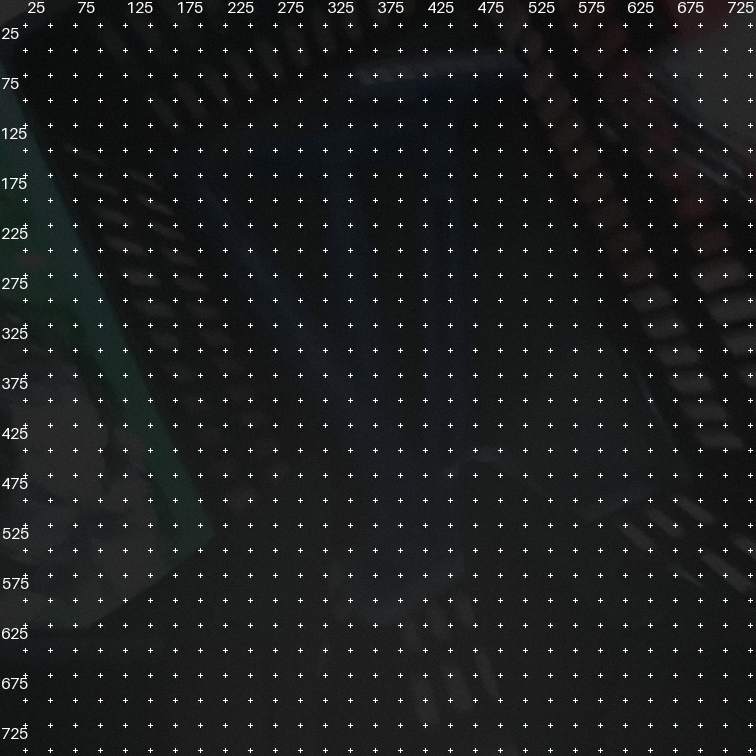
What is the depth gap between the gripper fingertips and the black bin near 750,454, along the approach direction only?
around 1.1 inches
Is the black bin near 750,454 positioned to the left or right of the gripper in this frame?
right
